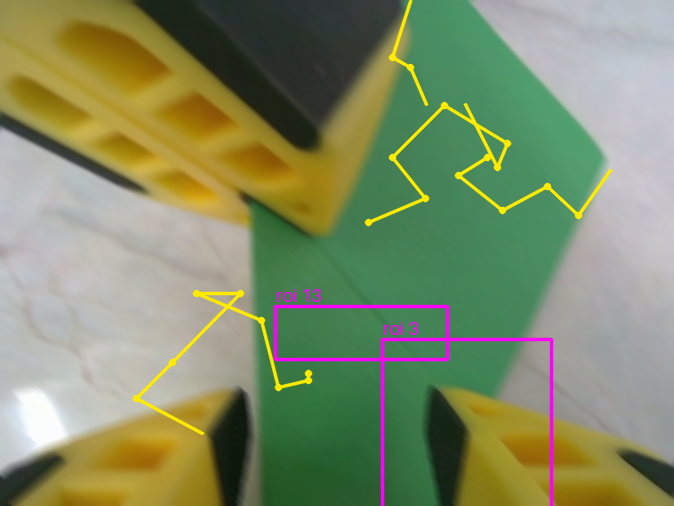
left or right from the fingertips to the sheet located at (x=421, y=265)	Right
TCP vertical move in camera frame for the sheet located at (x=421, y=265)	Up
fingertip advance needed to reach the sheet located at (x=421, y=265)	3.9 cm
